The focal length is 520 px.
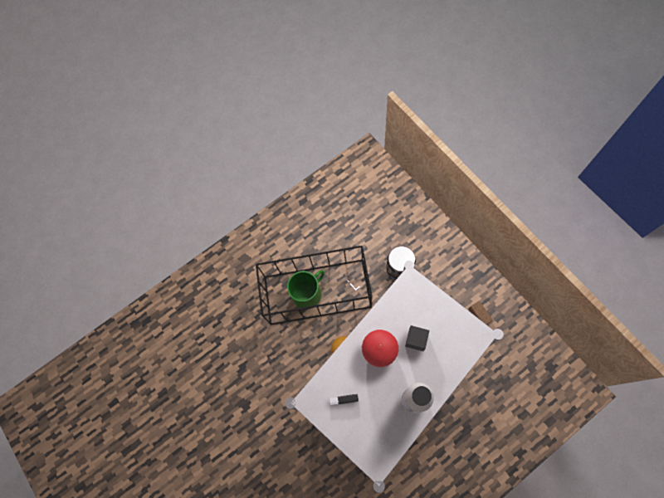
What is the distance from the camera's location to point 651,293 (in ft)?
7.797

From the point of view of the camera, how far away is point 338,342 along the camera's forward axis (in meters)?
1.475

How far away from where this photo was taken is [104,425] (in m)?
1.506

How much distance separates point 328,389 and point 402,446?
0.167 metres

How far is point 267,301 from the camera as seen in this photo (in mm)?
1586

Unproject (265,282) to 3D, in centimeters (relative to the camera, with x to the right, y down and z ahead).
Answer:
(-20.7, 10.4, 160.6)

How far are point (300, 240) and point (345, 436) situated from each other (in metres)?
0.811

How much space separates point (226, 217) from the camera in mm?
2637

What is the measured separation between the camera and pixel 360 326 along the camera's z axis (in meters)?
1.002

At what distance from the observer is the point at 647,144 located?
2.082 meters

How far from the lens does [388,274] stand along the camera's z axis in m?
1.597

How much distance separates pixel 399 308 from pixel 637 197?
6.018ft

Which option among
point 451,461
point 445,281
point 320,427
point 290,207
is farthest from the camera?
point 290,207

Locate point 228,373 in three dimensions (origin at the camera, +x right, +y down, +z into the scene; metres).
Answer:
(-0.305, 0.367, 1.531)

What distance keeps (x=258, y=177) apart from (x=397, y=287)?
1.811m

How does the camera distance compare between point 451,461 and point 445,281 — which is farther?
point 445,281

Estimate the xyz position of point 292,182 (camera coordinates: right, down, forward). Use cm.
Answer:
(-20.4, -34.5, 267.8)

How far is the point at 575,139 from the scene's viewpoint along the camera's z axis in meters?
2.651

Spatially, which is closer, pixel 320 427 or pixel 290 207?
pixel 320 427

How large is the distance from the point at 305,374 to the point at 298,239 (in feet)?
1.386

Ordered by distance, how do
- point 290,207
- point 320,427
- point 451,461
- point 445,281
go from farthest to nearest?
point 290,207
point 445,281
point 451,461
point 320,427

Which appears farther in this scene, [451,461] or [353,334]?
[451,461]

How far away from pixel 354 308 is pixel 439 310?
0.560 meters
